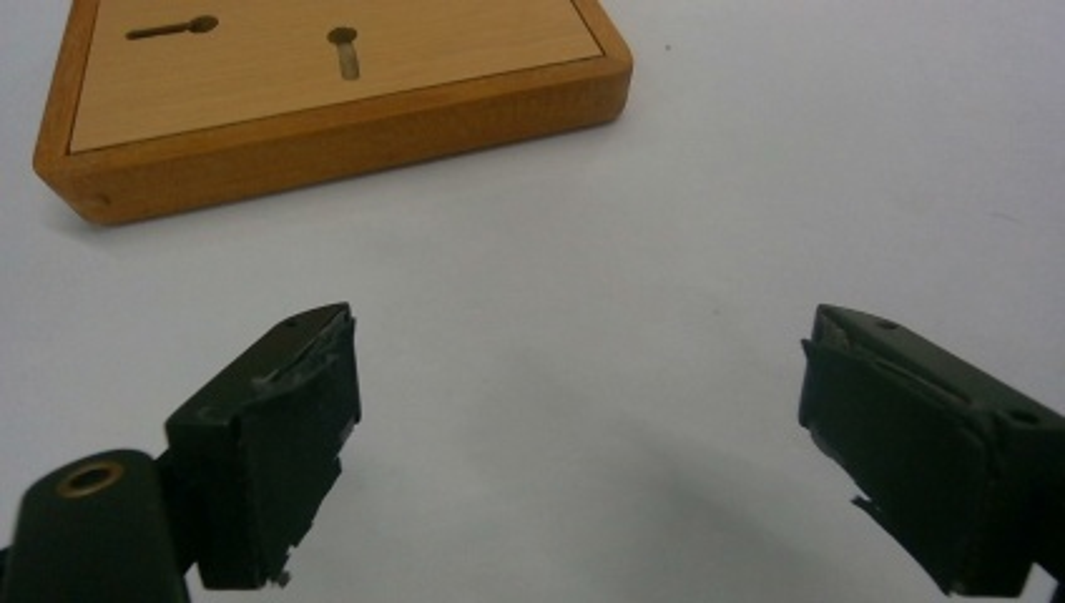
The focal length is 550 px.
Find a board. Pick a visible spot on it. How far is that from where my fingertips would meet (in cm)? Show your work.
Where the fingertips would meet: pixel (574, 332), depth ≈ 11.2 cm
Board: pixel (340, 119), depth ≈ 15.6 cm
Ahead = object depth − fingertip depth = 15.6 − 11.2 = 4.4 cm
Right of the fingertips ≈ -6.3 cm
Down from the fingertips ≈ -5.8 cm
Straight-line distance = √(ahead² + right² + down²) = √(4.4² + (-6.3)² + (-5.8)²) = 9.6 cm
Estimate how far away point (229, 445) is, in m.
0.061
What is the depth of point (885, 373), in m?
0.072
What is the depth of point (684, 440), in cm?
12.9
